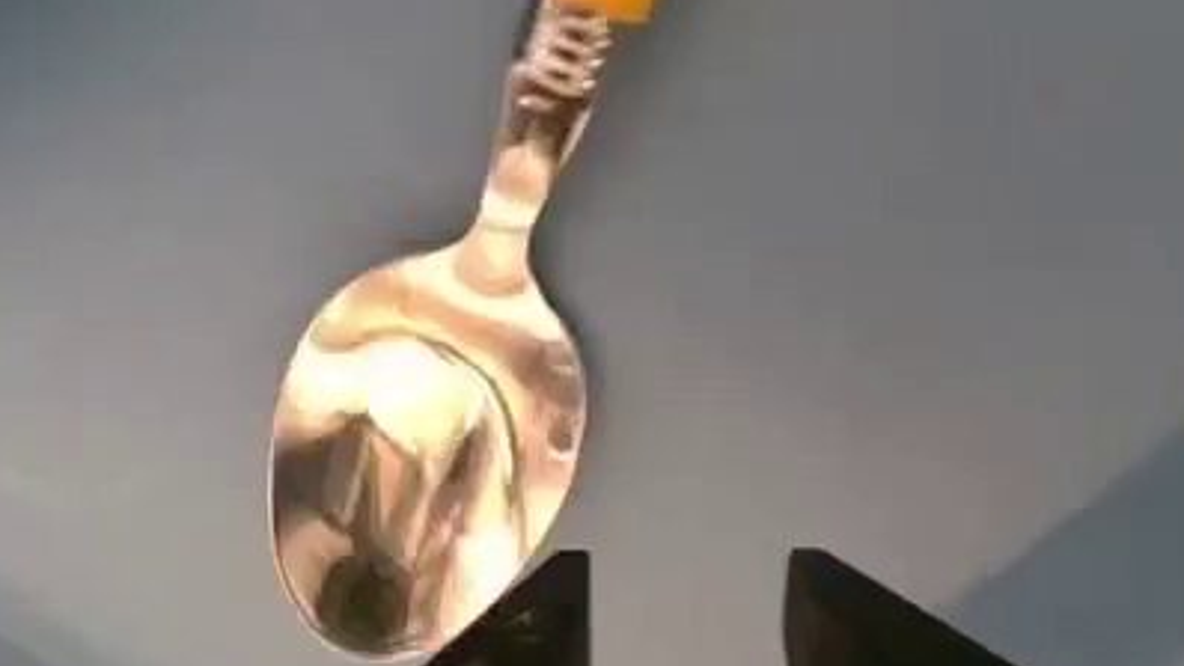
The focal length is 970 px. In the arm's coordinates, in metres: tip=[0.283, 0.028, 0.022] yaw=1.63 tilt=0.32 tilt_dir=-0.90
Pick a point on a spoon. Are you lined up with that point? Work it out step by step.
Spoon: at (432, 399)
Spot straight below the gripper: (752, 442)
Gap right in the image ≈ -0.043 m
Gap up in the image ≈ 0.010 m
Image right, in the arm's axes = (cos(yaw), sin(yaw)) = (cos(1.63), sin(1.63)) = (-0.059, 0.998)
Image up, in the arm's axes = (-sin(yaw), cos(yaw)) = (-0.998, -0.059)
Move = gap right · image right + gap up · image up = -0.043 · (-0.059, 0.998) + 0.010 · (-0.998, -0.059) = (-0.007, -0.044) m
Target = tip + move = (0.283, 0.028) + (-0.007, -0.044) = (0.276, -0.016) m
Length of the move = √((-0.007)² + (-0.044)²) = 0.045 m
Lined up (within 0.02 m)? 0.045 ≥ 0.02, so no
